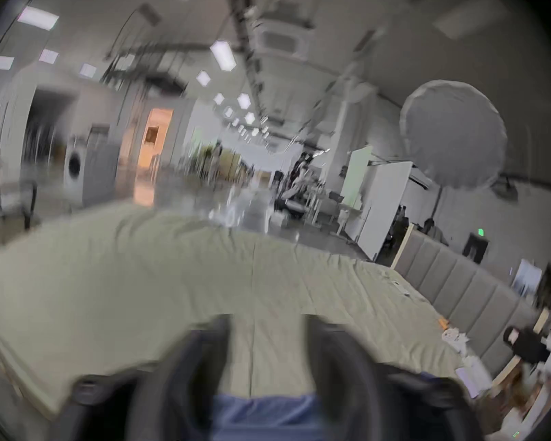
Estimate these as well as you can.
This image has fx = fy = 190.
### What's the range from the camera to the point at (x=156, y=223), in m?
Depth: 0.831 metres.

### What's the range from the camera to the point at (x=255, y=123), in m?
Depth: 7.389 metres.

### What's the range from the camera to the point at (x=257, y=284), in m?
Depth: 0.649 metres.

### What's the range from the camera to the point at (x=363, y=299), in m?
Depth: 0.771 metres.

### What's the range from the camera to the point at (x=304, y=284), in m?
Depth: 0.756 metres.

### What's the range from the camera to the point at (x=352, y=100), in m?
Depth: 4.338 metres.

